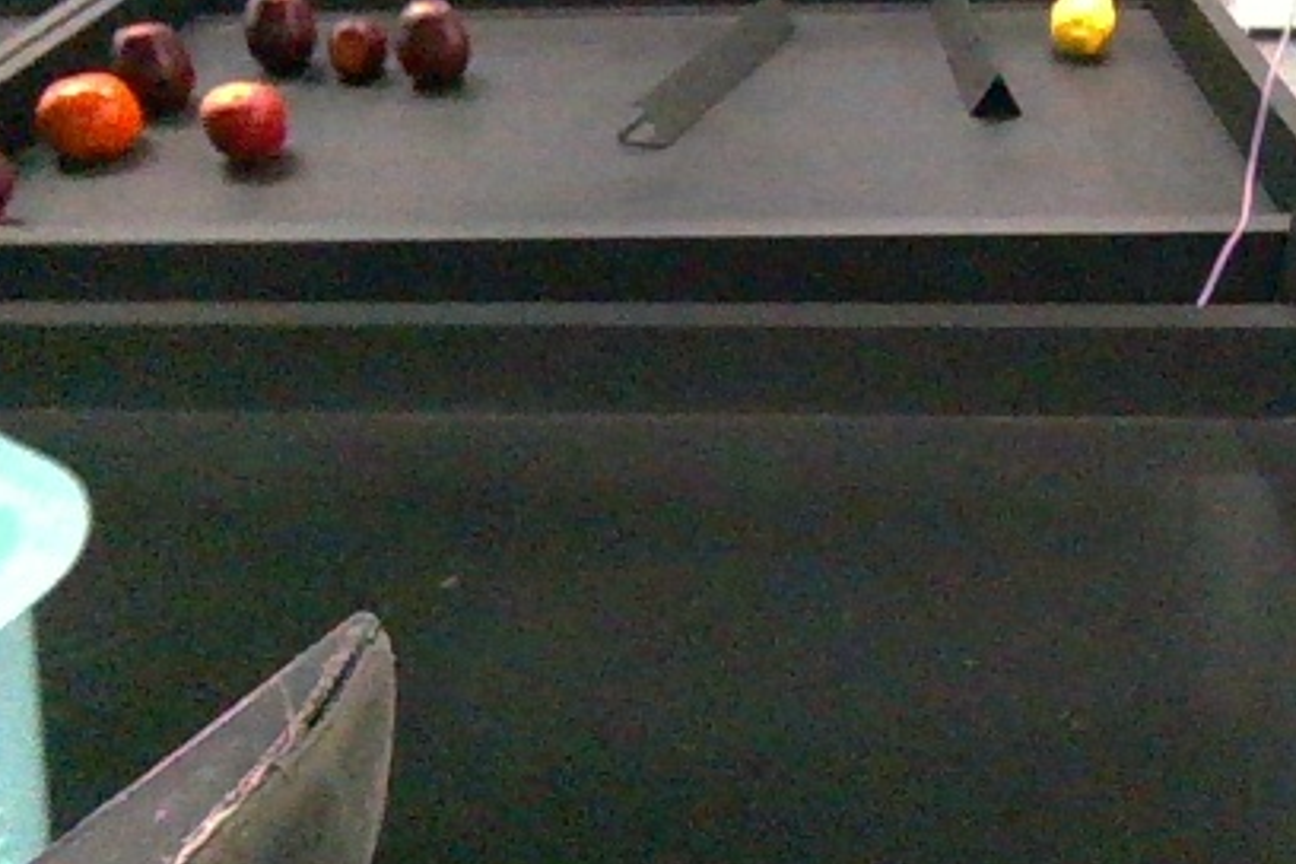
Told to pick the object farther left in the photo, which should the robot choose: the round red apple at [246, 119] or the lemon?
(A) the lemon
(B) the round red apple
B
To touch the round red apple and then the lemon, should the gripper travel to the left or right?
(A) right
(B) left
A
